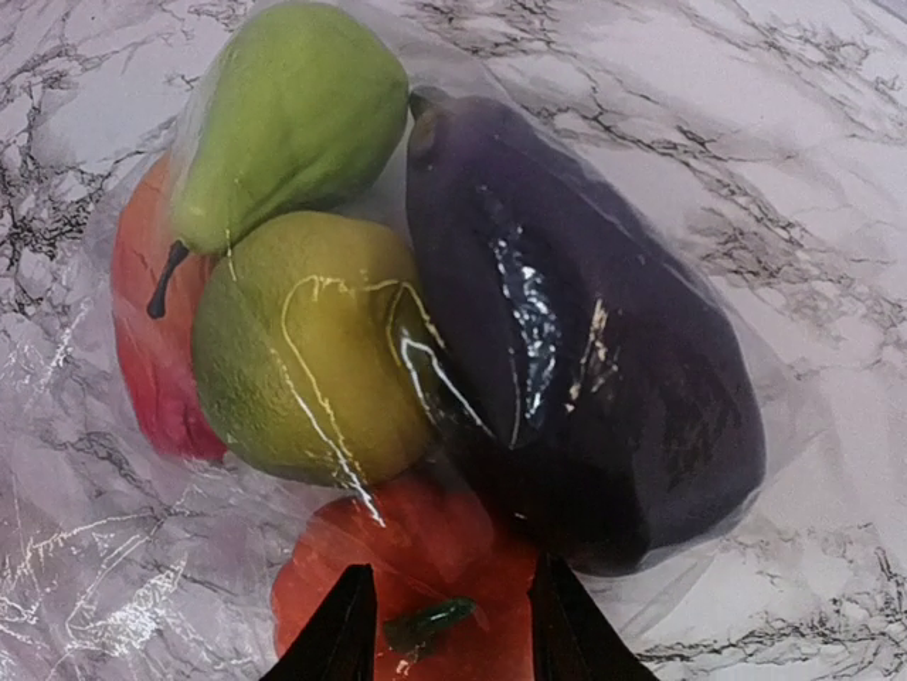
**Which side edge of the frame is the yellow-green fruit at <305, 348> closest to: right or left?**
left

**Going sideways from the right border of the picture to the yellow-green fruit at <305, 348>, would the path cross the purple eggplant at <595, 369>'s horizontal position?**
yes

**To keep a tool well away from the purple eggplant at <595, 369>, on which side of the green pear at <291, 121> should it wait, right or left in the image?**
left

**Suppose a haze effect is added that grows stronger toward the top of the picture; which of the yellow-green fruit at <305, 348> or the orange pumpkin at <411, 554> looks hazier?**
the yellow-green fruit

